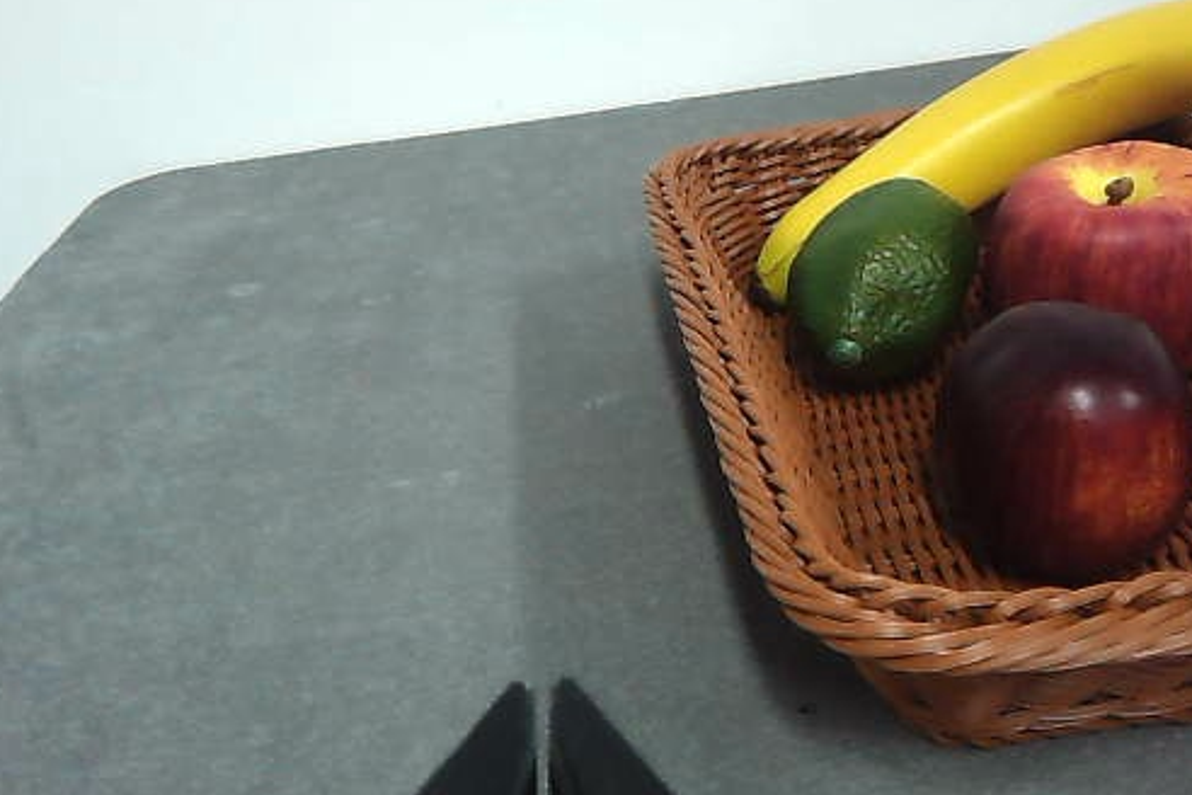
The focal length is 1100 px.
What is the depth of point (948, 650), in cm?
20.4
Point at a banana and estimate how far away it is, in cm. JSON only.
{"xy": [1142, 66], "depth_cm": 36.9}
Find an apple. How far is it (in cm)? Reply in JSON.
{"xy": [1120, 224], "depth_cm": 30.6}
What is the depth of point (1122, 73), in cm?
37.4
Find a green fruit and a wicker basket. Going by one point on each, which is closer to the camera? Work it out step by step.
Green fruit: at (883, 267), depth ≈ 34.2 cm
Wicker basket: at (987, 660), depth ≈ 20.3 cm
Depths: 20.3 < 34.2
Closer: wicker basket
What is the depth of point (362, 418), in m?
0.415
